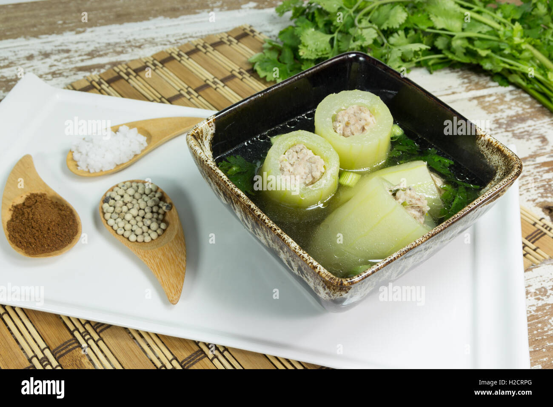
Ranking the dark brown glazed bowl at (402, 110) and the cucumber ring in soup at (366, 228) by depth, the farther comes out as the dark brown glazed bowl.
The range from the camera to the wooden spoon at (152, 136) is 48 cm.
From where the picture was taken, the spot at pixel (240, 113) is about 42 cm away.
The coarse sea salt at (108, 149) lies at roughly 47 cm from the camera.
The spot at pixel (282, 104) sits 44 cm from the camera.
